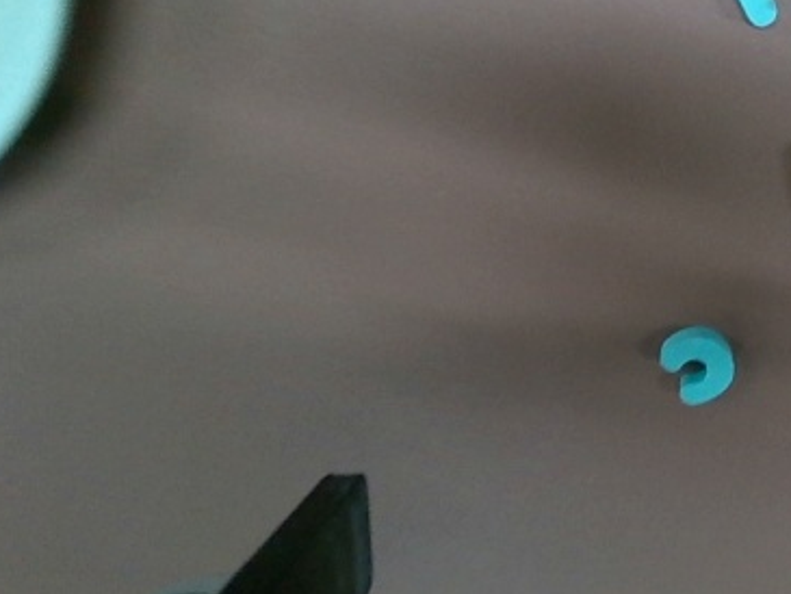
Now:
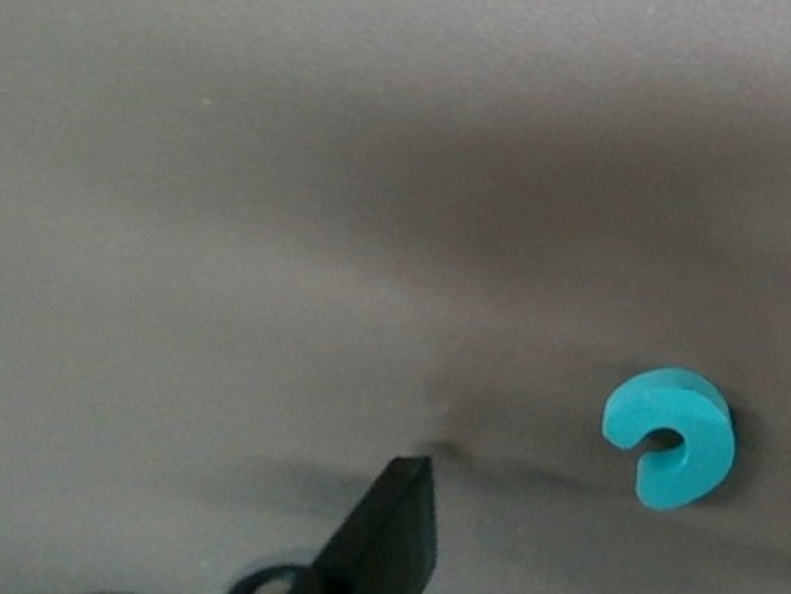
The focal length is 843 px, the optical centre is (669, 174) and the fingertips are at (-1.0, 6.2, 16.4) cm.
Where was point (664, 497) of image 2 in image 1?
[695, 398]
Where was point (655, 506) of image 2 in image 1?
[690, 402]
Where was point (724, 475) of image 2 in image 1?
[729, 384]
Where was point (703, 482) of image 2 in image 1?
[717, 388]
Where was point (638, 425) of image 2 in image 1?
[679, 359]
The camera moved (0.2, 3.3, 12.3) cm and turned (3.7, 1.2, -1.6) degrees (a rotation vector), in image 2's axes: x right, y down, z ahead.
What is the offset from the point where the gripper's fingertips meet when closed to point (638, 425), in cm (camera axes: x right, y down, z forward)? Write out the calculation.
Same point in image 1: (679, 359)
Lens distortion: small, but the parallax is too slight for a reliable depth
Depth by eye ≈ 15.2 cm
Right of the camera = (x - centre x) · depth / focal length = (638 - 669) · 15.2 / 843 = -0.6 cm
Down from the camera = (y - centre y) · depth / focal length = (425 - 174) · 15.2 / 843 = 4.5 cm
From the fingertips = (right, down, depth) - fingertips = (-0.6, 4.5, 15.2) - (-1.0, 6.2, 16.4) = (0.4, -1.7, -1.2) cm
Between the fingers? maybe
